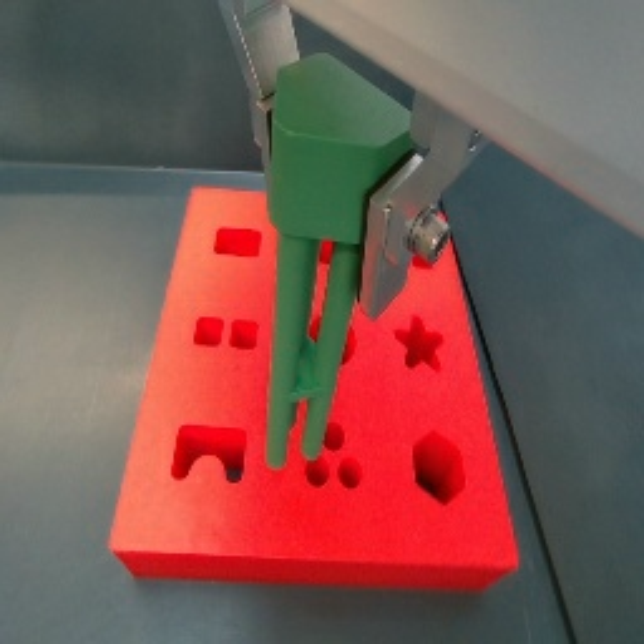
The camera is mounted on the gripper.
Does the camera see the surface at (242, 177) at a greater distance than the surface at (466, 74)? True or false?

true

What's the 3D distance the surface at (154, 210) to the surface at (421, 511), in cm?

32.7 centimeters

Please tell me the depth of the surface at (154, 210) as seen from the camera. Report lengths in cm.

39.7 centimeters

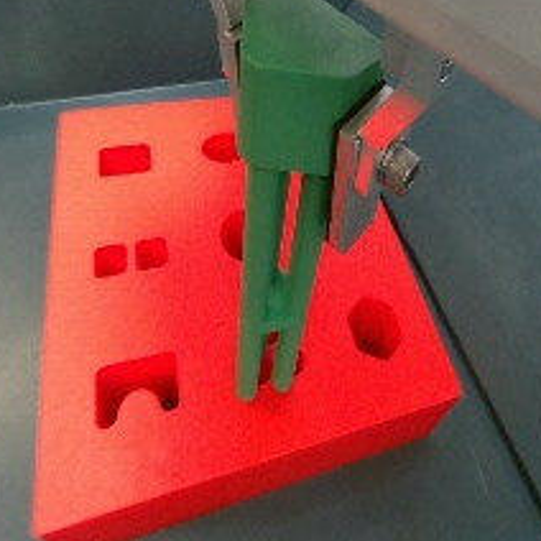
Does the camera see the surface at (141, 154) at a greater distance than the surface at (225, 537)? True or false?

true

What's the 3D distance the surface at (371, 376) to the surface at (225, 537), in cm?

10.9 centimeters

Please tell me the depth of the surface at (327, 419) as seen from the camera. Report lengths in cm.

21.7 centimeters

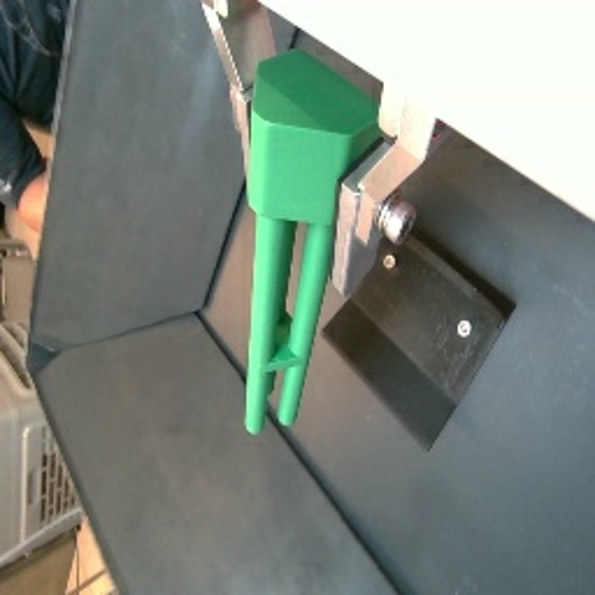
Does the camera see the surface at (565, 470) at a greater distance than the surface at (273, 538)? True or false?

false

What's the 3D distance the surface at (356, 321) to the surface at (517, 326), in cm?

13.0 centimeters

Please tell me the depth of the surface at (91, 198) as seen from the camera. Report lengths in cm.

42.9 centimeters

